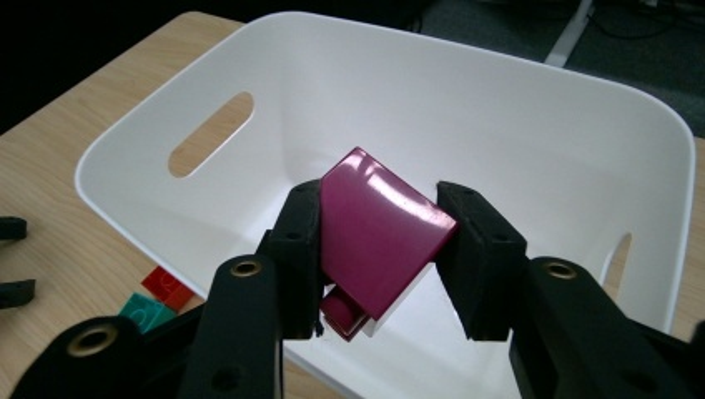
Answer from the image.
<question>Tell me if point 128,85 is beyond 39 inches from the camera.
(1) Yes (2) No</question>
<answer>2</answer>
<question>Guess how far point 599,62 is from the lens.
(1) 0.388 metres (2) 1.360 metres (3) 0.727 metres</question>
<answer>2</answer>
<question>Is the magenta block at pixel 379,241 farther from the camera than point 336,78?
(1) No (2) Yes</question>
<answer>1</answer>
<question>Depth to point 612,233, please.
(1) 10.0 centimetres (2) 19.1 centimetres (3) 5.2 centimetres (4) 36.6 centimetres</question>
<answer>2</answer>
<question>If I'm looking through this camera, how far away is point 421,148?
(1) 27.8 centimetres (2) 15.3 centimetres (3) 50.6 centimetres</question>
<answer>1</answer>
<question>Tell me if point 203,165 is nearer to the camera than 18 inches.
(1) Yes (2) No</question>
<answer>1</answer>
